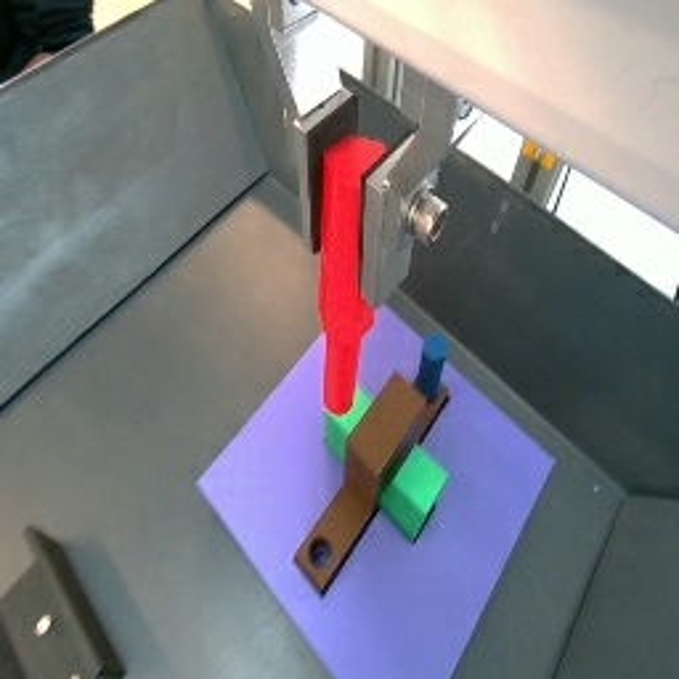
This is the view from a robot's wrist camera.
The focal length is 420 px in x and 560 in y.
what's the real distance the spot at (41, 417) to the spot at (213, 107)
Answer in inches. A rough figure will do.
Approximately 14 in.

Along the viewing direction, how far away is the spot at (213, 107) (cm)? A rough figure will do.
Approximately 57 cm.

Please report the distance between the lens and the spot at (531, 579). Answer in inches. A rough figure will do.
Approximately 15 in.

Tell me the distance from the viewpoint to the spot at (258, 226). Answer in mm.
Approximately 566 mm.

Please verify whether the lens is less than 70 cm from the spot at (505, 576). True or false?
True.

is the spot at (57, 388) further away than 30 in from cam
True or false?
False.

